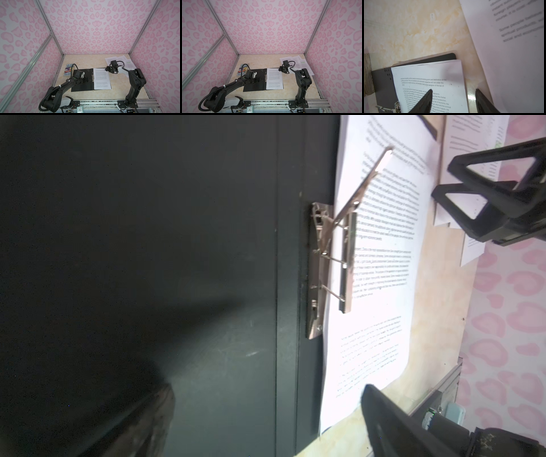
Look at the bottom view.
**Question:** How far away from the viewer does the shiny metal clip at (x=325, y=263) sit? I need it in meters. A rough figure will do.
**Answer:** 0.15 m

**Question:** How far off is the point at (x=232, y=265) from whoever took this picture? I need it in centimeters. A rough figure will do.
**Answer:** 11 cm

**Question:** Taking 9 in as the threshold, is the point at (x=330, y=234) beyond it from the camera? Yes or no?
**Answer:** no

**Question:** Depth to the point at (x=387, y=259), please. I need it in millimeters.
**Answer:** 217 mm

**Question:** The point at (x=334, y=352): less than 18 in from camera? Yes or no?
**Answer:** yes

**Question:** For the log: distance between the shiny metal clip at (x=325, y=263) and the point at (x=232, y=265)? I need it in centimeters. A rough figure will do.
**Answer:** 7 cm

